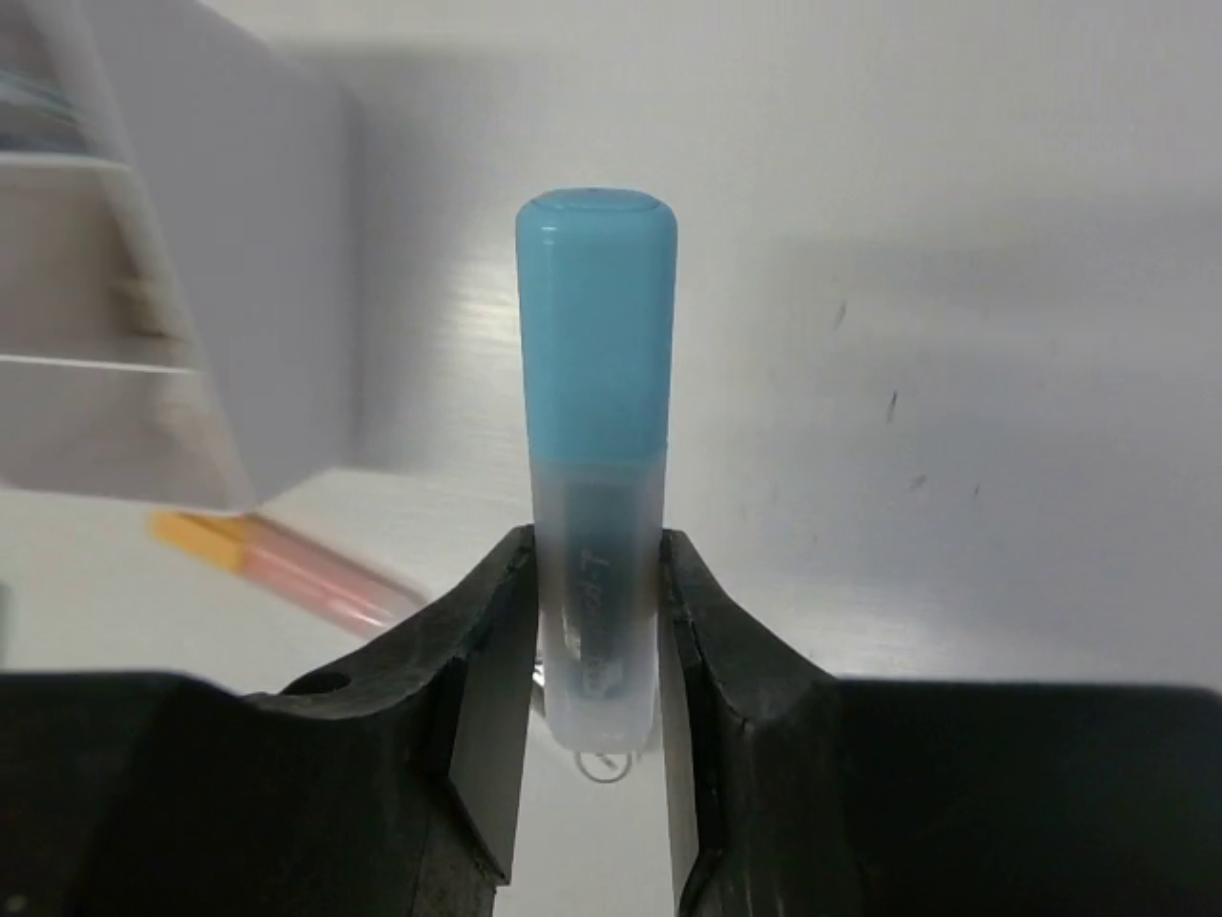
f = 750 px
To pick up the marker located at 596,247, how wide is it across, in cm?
2.2 cm
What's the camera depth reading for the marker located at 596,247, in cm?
10.6 cm
